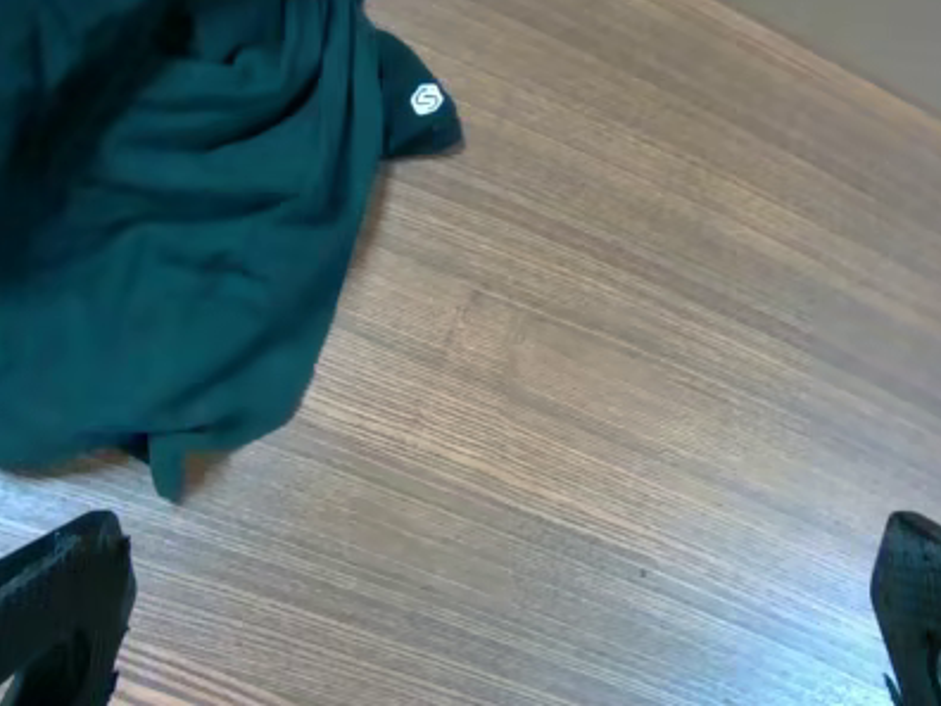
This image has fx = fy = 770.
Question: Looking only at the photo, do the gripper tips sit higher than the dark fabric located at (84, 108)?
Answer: No.

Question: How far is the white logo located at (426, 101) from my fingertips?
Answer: That's about 37.7 centimeters.

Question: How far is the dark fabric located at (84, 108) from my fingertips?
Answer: That's about 30.8 centimeters.

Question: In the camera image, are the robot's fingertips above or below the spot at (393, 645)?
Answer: The robot's fingertips appear above the spot at (393, 645) in the camera image.

